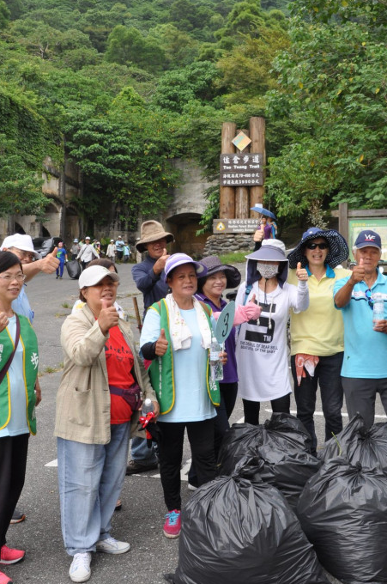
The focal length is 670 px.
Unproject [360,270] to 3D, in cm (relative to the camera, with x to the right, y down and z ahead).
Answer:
(95, -12, 378)

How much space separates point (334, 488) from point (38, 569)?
1468 mm

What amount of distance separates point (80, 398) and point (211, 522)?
829mm

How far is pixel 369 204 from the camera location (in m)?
12.5

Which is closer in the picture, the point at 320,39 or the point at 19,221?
the point at 320,39

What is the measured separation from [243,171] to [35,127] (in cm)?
1521

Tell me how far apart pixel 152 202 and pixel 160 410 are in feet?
93.8

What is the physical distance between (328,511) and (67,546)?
1.25 meters

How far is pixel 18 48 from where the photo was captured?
38183mm

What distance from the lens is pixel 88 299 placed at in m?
3.30

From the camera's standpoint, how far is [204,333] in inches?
142

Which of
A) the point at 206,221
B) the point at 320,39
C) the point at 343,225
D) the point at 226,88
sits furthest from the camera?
the point at 226,88

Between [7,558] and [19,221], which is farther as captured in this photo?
[19,221]

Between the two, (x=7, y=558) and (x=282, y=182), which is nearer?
(x=7, y=558)

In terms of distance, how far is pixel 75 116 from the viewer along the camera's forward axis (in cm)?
3071

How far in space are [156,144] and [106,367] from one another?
94.8 feet

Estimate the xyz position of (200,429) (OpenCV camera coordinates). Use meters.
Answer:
(0.04, 0.73, 3.61)

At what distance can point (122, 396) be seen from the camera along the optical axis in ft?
11.2

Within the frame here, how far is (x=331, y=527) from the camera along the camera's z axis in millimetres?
3065

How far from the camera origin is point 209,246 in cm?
2148

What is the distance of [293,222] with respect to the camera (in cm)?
2504

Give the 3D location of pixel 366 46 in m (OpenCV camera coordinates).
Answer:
(3.42, -4.83, 12.92)

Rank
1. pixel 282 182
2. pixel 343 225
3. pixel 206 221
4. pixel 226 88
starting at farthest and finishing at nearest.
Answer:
pixel 226 88 > pixel 206 221 > pixel 282 182 > pixel 343 225
